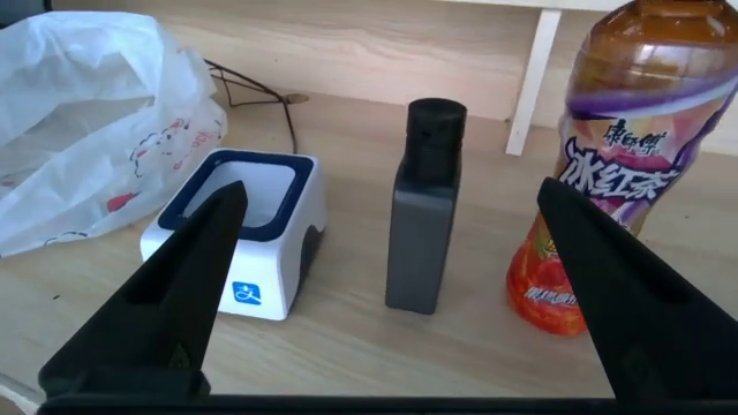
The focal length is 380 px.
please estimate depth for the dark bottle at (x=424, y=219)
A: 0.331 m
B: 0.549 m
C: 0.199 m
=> C
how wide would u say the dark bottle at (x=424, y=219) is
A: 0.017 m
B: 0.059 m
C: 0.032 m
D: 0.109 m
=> C
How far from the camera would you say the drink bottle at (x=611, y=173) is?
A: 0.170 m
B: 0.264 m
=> A
